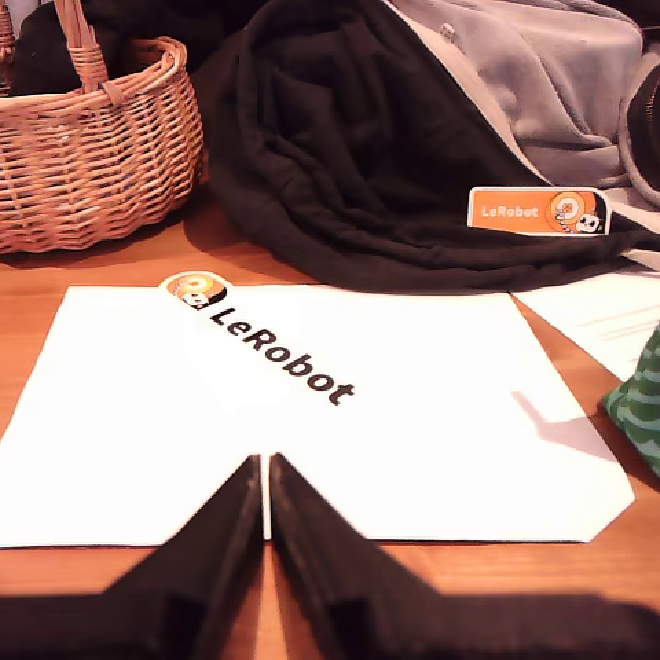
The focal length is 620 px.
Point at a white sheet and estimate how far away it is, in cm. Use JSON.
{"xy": [289, 413], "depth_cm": 32.6}
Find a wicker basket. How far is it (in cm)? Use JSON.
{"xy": [50, 138], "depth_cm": 40.5}
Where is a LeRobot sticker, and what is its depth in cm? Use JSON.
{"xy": [197, 290], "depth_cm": 42.6}
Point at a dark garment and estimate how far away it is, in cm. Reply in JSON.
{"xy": [371, 151], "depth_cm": 46.6}
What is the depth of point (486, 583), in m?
0.245
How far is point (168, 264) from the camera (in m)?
0.457
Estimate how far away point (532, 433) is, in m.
0.309
